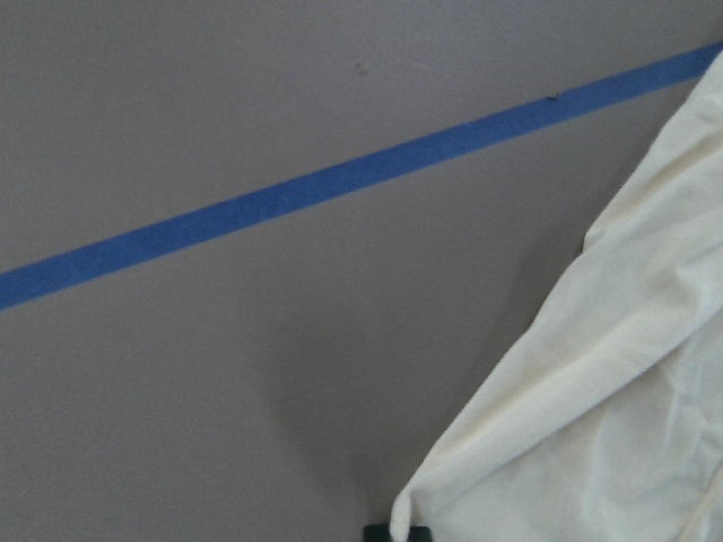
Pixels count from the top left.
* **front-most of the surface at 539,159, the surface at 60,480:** surface at 60,480
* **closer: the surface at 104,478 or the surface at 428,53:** surface at 104,478
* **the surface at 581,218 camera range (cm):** 18
